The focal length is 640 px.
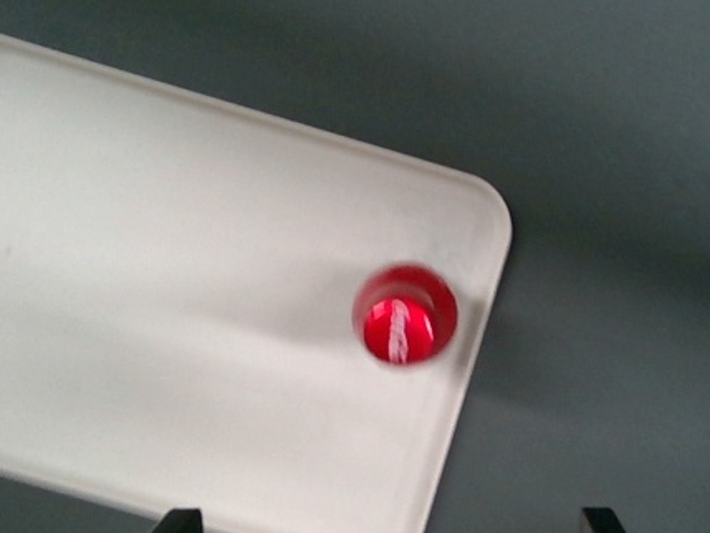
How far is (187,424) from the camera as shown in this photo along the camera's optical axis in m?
0.431

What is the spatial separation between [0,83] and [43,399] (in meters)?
0.207

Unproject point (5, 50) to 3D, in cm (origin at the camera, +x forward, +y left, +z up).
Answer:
(44.1, 22.2, 13.8)

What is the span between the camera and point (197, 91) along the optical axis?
1.413 ft

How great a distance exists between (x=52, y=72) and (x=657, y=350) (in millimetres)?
436

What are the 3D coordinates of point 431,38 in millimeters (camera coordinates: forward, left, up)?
(418, -50, 147)

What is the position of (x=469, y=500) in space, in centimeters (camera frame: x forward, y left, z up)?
(41.5, -7.7, -15.8)

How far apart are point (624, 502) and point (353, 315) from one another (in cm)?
22.3

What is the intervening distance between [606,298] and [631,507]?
5.66 inches

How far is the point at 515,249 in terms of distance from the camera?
413 mm

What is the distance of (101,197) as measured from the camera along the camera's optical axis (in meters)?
0.436

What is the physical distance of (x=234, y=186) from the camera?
42.8cm

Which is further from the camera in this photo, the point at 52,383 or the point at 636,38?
the point at 52,383

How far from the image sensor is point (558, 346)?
41.0 cm

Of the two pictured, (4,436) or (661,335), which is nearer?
(661,335)

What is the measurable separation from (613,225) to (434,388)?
160mm

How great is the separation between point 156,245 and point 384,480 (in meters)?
0.216

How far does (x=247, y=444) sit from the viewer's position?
16.82 inches

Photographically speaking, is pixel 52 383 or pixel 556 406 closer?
pixel 556 406

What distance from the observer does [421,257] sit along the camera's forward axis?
0.418 meters

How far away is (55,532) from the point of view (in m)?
0.439
